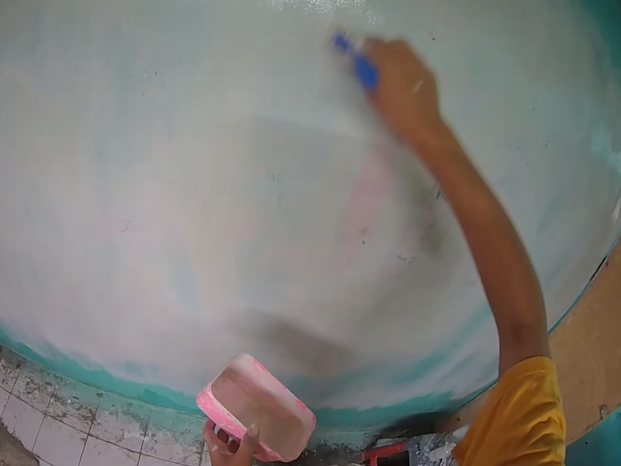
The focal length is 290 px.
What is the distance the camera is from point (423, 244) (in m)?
0.56

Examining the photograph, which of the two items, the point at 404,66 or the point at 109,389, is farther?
the point at 109,389

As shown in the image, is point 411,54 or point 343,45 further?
point 343,45

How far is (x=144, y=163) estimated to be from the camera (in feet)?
1.38

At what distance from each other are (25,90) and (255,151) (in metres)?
0.54

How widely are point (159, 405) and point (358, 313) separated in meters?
1.16

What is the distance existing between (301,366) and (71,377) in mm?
1288

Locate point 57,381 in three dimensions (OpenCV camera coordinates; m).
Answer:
(-1.355, 0.830, 0.955)

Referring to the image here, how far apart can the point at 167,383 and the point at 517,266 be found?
3.826 ft

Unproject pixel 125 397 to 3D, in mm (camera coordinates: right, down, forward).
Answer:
(-916, 856, 1073)

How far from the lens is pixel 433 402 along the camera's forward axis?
3.825 ft

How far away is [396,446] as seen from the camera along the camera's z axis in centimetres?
102.0

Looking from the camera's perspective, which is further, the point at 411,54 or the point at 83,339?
the point at 83,339

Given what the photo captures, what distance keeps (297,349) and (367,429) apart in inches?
39.58

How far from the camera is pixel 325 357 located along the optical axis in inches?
31.47

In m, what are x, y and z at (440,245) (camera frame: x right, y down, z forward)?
(0.273, 0.023, 0.557)

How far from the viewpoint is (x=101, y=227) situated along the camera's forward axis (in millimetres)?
480

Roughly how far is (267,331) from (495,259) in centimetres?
59.1

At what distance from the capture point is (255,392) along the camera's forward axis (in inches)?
17.26

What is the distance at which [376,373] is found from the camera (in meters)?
0.87

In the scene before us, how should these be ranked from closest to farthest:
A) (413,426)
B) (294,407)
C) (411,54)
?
(411,54)
(294,407)
(413,426)

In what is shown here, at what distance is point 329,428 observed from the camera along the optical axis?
50.14 inches

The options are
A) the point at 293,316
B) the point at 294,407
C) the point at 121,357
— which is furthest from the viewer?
the point at 121,357
